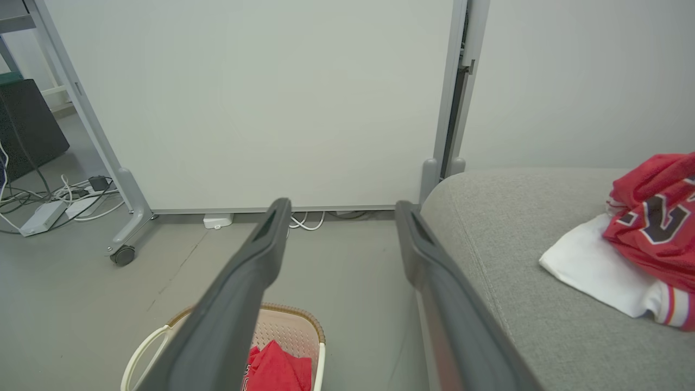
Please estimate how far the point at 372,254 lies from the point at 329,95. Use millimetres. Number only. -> 464
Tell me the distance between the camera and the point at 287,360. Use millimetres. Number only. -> 474
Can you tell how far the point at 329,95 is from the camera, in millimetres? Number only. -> 677
